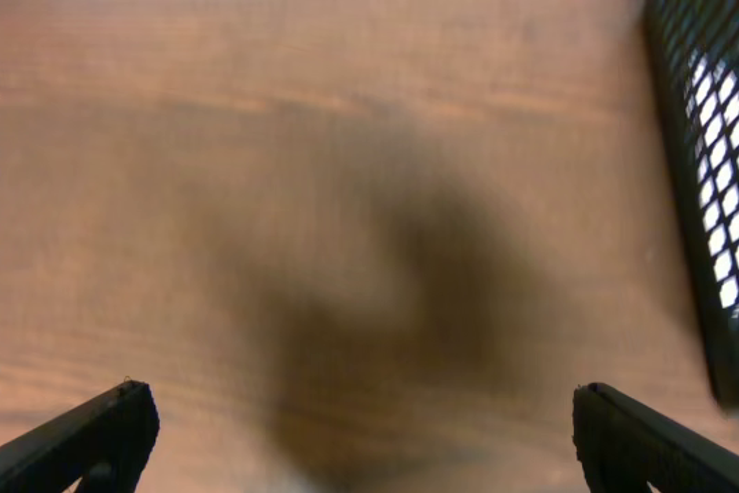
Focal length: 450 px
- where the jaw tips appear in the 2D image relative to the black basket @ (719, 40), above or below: below
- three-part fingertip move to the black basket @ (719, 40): 16.3 centimeters right; 6.9 centimeters up; 14.9 centimeters forward
